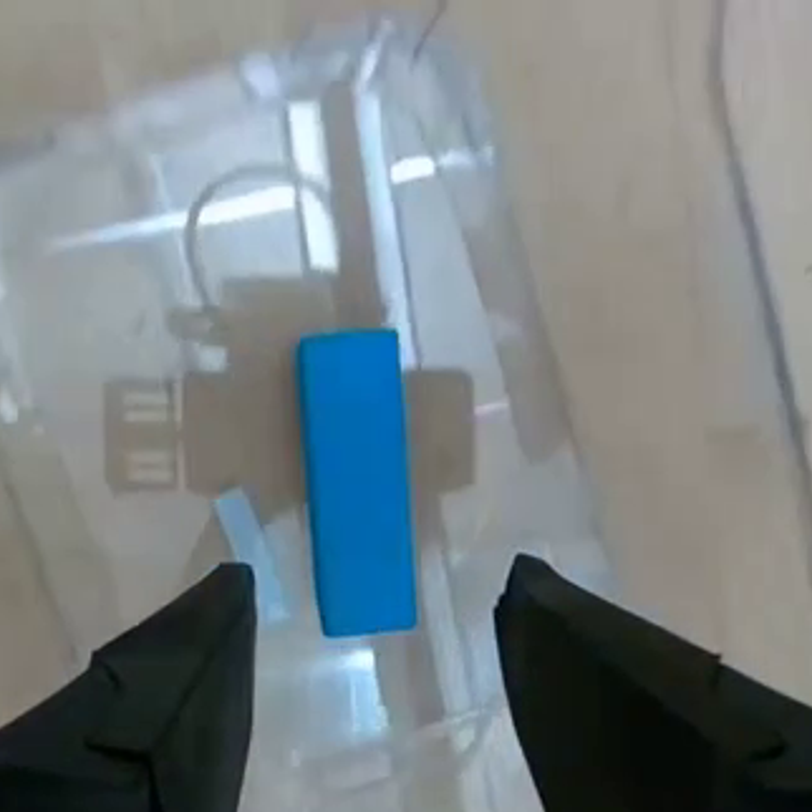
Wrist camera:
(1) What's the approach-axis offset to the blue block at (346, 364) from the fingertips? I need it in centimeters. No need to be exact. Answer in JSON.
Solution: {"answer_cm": 9}
